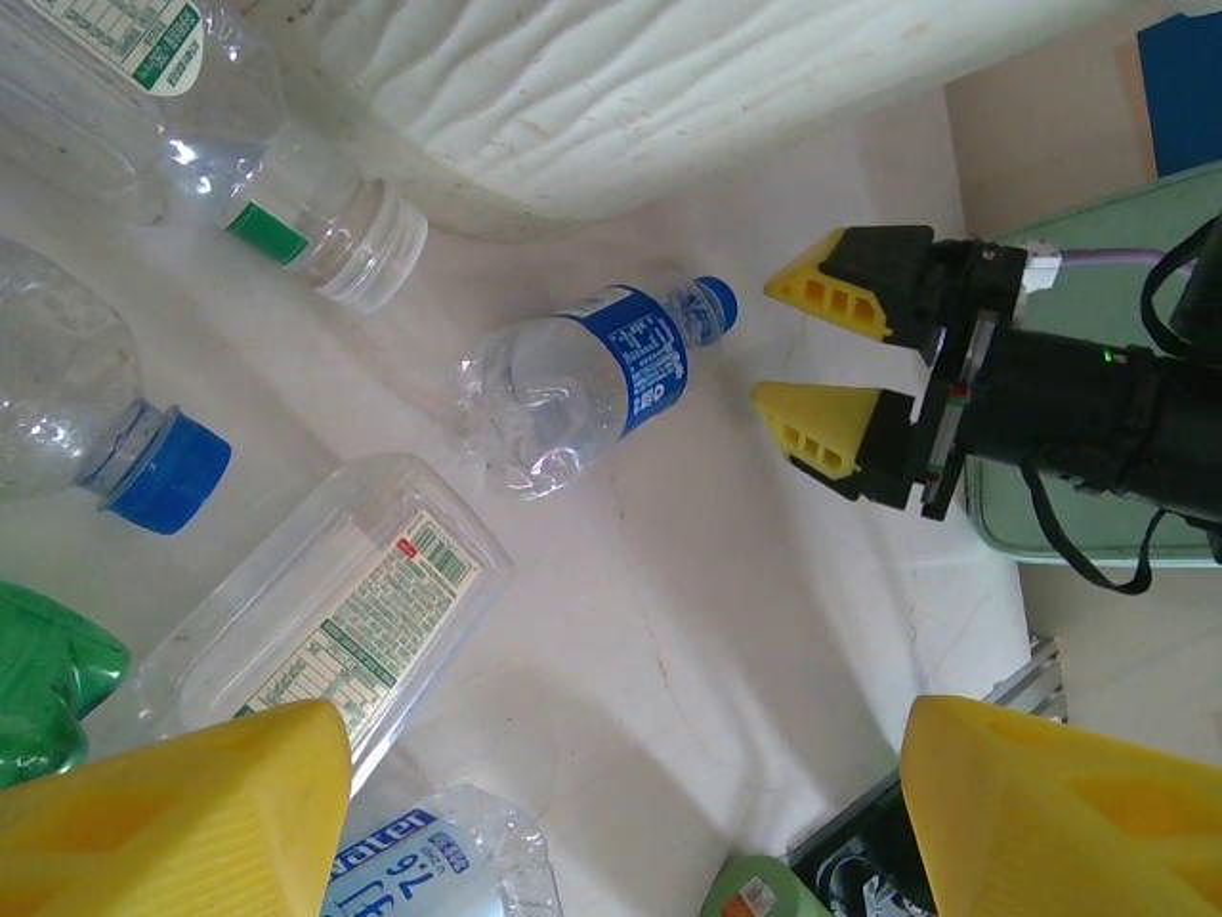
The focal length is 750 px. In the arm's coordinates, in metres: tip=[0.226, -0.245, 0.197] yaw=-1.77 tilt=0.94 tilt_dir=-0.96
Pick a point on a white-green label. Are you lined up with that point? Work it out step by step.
White-green label: pixel (358, 654)
Spot straight below the gripper: (279, 670)
Gap right in the picture ≈ 0.019 m
Gap up in the picture ≈ 0.003 m
Picture right, in the arm's axes = (cos(yaw), sin(yaw)) = (cos(-1.77), sin(-1.77)) = (-0.198, -0.980)
Picture up, in the arm's axes = (-sin(yaw), cos(yaw)) = (0.980, -0.198)
Move = gap right × picture right + gap up × picture up = 0.019 × (-0.198, -0.980) + 0.003 × (0.980, -0.198) = (-0.001, -0.019) m
Target = tip + move = (0.226, -0.245) + (-0.001, -0.019) = (0.225, -0.264) m
Distance to move = √((-0.001)² + (-0.019)²) = 0.019 m
Lined up (within 0.02 m)? 0.019 < 0.02, so yes
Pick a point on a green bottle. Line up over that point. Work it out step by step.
Green bottle: pixel (62, 663)
Spot straight below the gripper: (279, 670)
Gap right in the picture ≈ -0.043 m
Gap up in the picture ≈ 0.004 m
Picture right, in the arm's axes = (cos(yaw), sin(yaw)) = (cos(-1.77), sin(-1.77)) = (-0.198, -0.980)
Picture up, in the arm's axes = (-sin(yaw), cos(yaw)) = (0.980, -0.198)
Move = gap right × picture right + gap up × picture up = -0.043 × (-0.198, -0.980) + 0.004 × (0.980, -0.198) = (0.012, 0.041) m
Target = tip + move = (0.226, -0.245) + (0.012, 0.041) = (0.238, -0.204) m
Distance to move = √(0.012² + 0.041²) = 0.043 m
Already lined up (within 0.02 m)? 0.043 ≥ 0.02, so no
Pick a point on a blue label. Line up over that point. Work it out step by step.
Blue label: pixel (631, 323)
Spot straight below the gripper: (279, 670)
Gap right in the picture ≈ 0.118 m
Gap up in the picture ≈ 0.116 m
Picture right, in the arm's axes = (cos(yaw), sin(yaw)) = (cos(-1.77), sin(-1.77)) = (-0.198, -0.980)
Picture up, in the arm's axes = (-sin(yaw), cos(yaw)) = (0.980, -0.198)
Move = gap right × picture right + gap up × picture up = 0.118 × (-0.198, -0.980) + 0.116 × (0.980, -0.198) = (0.090, -0.139) m
Target = tip + move = (0.226, -0.245) + (0.090, -0.139) = (0.316, -0.384) m
Distance to move = √(0.090² + (-0.139)²) = 0.166 m
Already lined up (within 0.02 m)? 0.166 ≥ 0.02, so no
